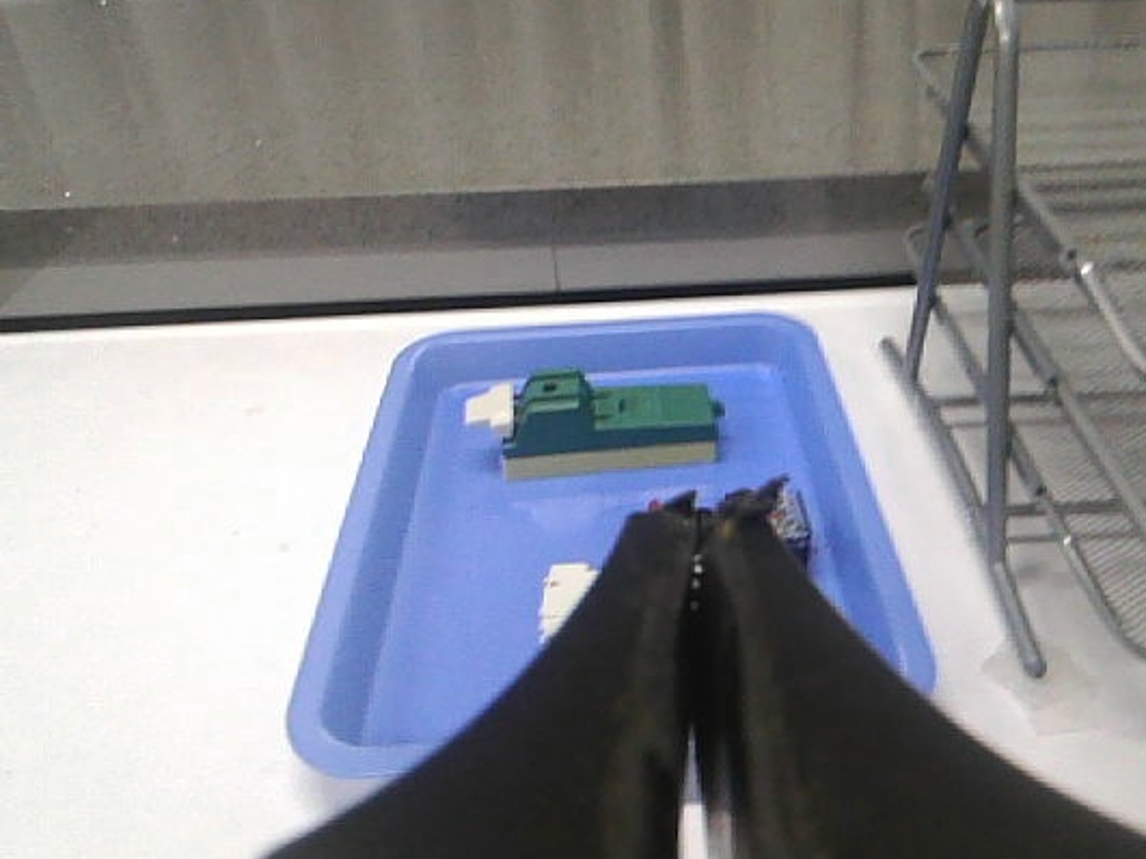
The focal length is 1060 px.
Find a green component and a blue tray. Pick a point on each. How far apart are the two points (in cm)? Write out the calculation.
Green component: pixel (564, 415), depth ≈ 57.1 cm
Blue tray: pixel (424, 629), depth ≈ 49.7 cm
Offset in the image plane ≈ 10.9 cm
Depth offset = 57.1 - 49.7 = 7.4 cm
Distance = sqrt(offset in the image plane^2 + depth offset^2) = sqrt(10.9^2 + 7.4^2) = 13.2 cm
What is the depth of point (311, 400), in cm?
66.8
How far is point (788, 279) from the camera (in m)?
0.765
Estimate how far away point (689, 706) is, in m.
0.101
